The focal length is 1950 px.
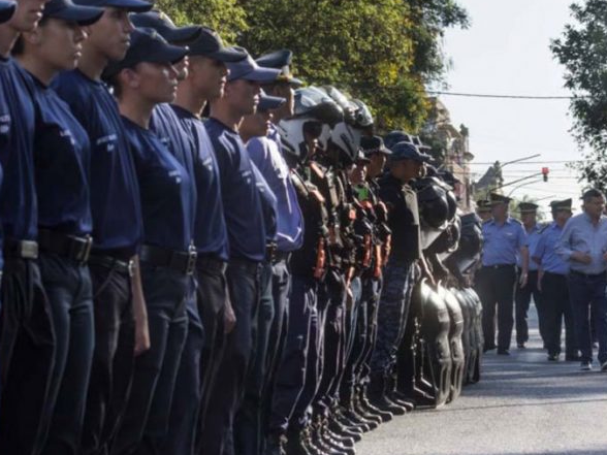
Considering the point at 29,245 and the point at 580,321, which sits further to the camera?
the point at 580,321

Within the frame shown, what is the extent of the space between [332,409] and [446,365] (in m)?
3.47

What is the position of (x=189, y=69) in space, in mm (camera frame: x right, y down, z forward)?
(-457, -632, 7816)

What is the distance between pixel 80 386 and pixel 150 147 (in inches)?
51.5

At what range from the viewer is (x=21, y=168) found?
555 cm

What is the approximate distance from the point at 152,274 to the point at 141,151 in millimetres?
446

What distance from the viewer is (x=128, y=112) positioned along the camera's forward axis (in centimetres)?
696

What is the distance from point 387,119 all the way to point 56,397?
4681 cm

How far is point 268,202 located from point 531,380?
10.5 metres

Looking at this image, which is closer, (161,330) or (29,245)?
(29,245)

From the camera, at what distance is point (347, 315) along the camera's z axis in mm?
11661

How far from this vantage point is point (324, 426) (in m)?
11.3

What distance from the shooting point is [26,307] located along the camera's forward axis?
18.0 ft

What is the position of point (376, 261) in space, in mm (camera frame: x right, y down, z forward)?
(472, 221, 12663)

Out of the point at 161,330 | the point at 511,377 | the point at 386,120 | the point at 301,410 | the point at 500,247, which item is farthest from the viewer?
the point at 386,120

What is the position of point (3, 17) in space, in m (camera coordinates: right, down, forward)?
(-0.77, -0.54, 5.04)

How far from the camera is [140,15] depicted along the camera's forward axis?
24.7ft

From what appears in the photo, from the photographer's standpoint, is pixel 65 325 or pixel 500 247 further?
pixel 500 247

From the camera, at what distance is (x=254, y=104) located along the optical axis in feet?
27.6

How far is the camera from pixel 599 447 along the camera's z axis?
1165cm

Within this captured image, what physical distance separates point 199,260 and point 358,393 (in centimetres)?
601

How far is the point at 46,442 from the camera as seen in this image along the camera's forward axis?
5863 mm

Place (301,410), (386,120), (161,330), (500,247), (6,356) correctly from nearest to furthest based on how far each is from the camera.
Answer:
(6,356) < (161,330) < (301,410) < (500,247) < (386,120)
